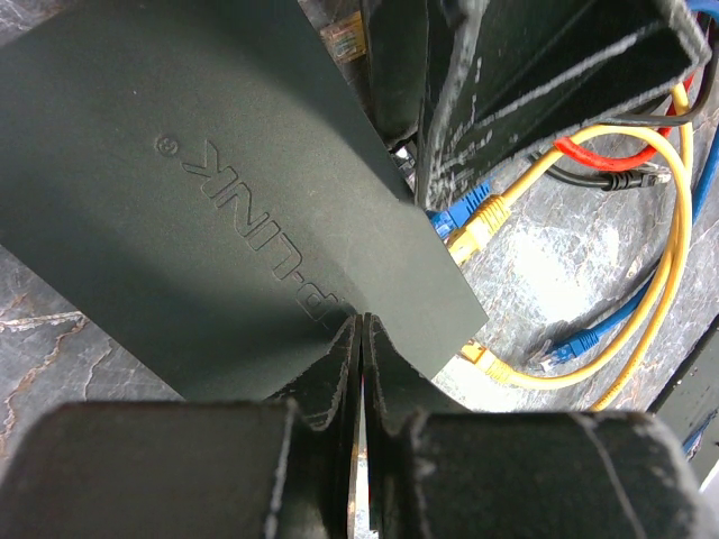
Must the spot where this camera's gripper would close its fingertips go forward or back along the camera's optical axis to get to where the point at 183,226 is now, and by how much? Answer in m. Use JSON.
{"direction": "back", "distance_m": 0.028}

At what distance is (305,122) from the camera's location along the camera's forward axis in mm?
131

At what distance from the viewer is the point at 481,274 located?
20.8 centimetres

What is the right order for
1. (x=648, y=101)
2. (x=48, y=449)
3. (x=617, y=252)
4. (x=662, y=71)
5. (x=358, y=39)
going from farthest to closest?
(x=617, y=252)
(x=648, y=101)
(x=358, y=39)
(x=662, y=71)
(x=48, y=449)

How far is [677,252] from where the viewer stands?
0.852ft

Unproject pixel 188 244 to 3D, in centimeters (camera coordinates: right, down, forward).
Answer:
(-5.0, -0.8, 12.3)

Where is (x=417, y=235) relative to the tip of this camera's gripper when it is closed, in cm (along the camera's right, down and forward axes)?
(2.0, -3.1, 0.8)

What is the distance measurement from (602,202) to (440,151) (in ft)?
0.521

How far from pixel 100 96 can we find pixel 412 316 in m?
0.117

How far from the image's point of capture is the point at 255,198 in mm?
129

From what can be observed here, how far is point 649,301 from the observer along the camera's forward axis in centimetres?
25.4

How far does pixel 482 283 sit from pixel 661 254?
145 mm

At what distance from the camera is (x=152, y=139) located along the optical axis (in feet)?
0.374

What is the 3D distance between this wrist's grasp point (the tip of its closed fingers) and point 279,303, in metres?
0.029

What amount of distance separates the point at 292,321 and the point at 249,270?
0.073 feet

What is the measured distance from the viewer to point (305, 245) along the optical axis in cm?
13.9

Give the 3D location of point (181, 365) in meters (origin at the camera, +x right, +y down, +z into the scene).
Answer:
(-0.054, 0.028, 0.129)

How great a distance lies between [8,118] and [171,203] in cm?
3.9

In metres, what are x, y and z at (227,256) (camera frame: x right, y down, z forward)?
(-0.041, -0.004, 0.129)

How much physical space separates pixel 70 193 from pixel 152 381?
0.071m

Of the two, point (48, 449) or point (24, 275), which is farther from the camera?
point (24, 275)

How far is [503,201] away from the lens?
182 mm

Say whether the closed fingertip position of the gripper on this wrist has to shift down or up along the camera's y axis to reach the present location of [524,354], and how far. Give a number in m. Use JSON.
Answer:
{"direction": "down", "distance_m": 0.026}

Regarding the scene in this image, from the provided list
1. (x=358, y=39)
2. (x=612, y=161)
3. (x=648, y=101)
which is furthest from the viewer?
(x=648, y=101)

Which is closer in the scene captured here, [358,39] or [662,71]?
[662,71]

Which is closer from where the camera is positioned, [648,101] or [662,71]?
[662,71]

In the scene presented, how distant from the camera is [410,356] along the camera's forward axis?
167mm
